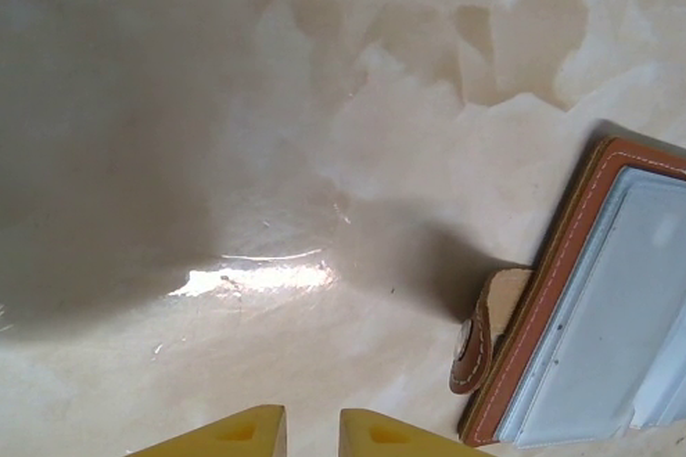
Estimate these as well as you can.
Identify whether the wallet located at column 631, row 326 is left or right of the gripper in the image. right
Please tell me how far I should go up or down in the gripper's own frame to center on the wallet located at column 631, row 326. 33 millimetres down
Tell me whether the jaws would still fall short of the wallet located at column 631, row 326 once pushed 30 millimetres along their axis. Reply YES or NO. YES
